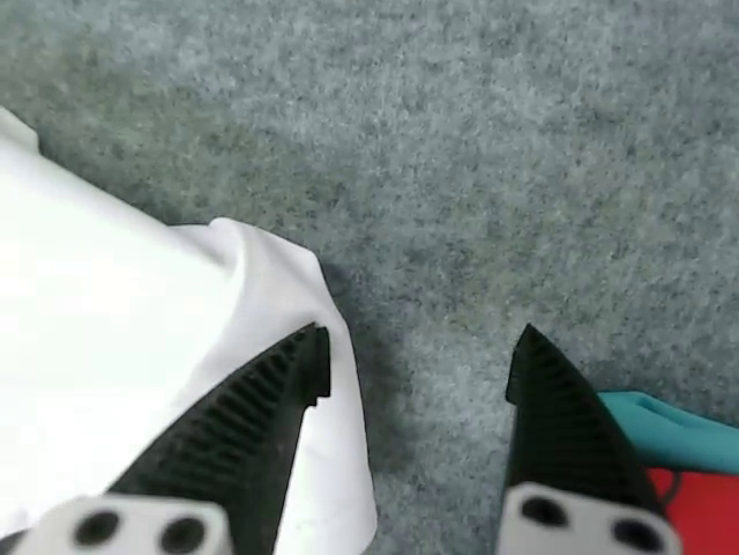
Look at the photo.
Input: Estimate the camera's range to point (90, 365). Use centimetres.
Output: Estimated at 13.9 centimetres.
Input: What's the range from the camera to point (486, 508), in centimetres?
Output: Roughly 16.3 centimetres.
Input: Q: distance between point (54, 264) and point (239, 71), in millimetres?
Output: It comes to 68 millimetres.
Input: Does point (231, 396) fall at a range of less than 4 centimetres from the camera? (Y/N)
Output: N
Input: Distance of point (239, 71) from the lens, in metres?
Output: 0.137 metres from the camera.
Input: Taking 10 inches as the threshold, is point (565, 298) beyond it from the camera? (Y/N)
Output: N
